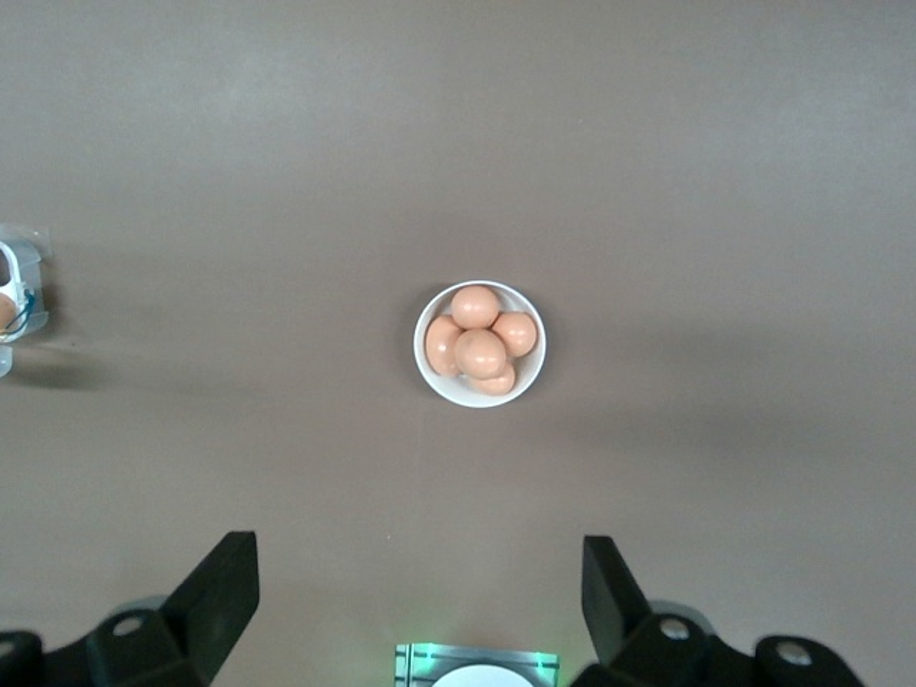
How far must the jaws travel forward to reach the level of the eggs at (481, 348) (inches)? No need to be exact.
13in ahead.
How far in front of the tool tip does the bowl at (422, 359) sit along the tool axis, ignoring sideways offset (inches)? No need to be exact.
14in from the fingertips.
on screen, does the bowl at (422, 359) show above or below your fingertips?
The bowl at (422, 359) appears above the fingertips in the image.
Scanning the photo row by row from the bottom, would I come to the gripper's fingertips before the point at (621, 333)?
Yes.
